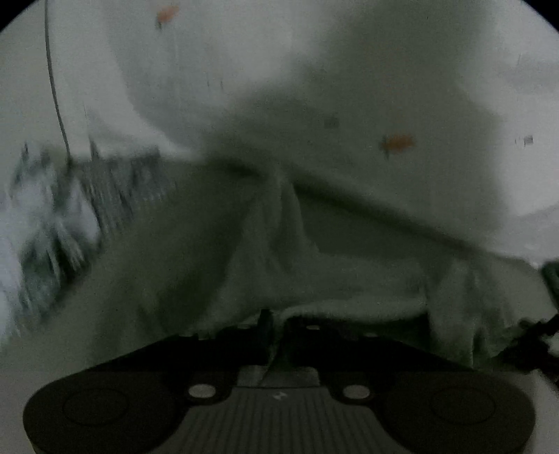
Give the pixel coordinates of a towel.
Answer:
[279,251]

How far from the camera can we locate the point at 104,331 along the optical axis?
0.210m

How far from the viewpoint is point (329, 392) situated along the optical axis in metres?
0.061

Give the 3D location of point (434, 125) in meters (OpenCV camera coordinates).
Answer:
(0.268, -0.217, 0.379)

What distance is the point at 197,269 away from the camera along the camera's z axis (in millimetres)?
296

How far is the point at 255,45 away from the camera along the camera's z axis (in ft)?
1.107

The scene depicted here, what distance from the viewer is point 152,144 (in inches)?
19.62

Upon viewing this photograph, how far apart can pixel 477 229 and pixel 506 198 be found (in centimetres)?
10.5

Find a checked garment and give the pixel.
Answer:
[70,210]

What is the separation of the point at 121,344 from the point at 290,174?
1.335ft

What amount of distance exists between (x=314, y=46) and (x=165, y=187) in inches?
13.69

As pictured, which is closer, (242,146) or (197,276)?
(197,276)

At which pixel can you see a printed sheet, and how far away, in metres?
[349, 87], 0.371 metres

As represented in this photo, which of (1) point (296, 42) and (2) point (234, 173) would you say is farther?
(2) point (234, 173)

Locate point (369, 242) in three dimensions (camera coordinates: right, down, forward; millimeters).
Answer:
(135, -6, 404)

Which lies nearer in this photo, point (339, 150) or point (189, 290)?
point (189, 290)

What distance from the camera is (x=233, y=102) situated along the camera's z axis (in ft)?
1.382

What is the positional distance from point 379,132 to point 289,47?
0.707 ft

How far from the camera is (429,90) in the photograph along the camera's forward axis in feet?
1.110

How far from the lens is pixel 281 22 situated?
30.6 centimetres
